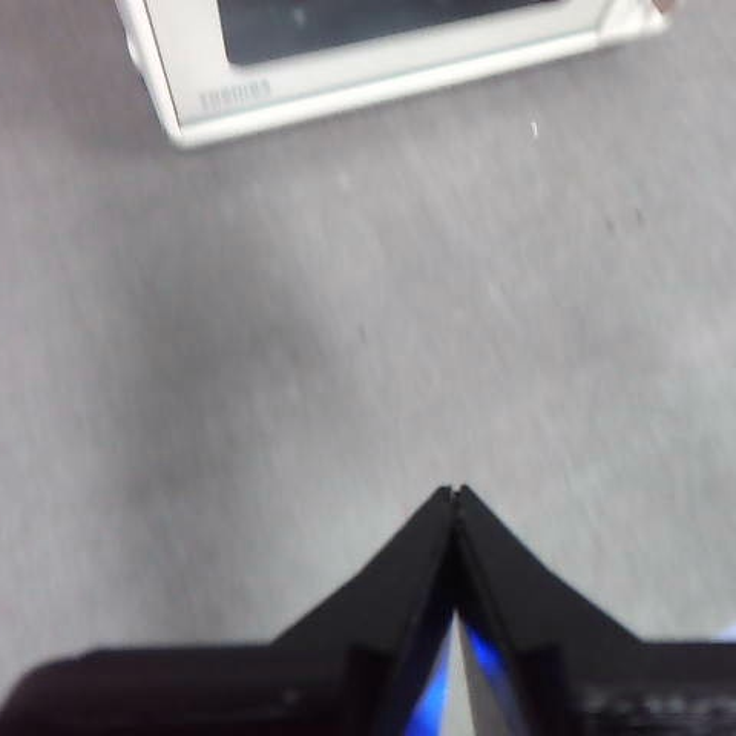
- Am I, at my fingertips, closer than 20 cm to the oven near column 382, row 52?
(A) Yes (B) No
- B
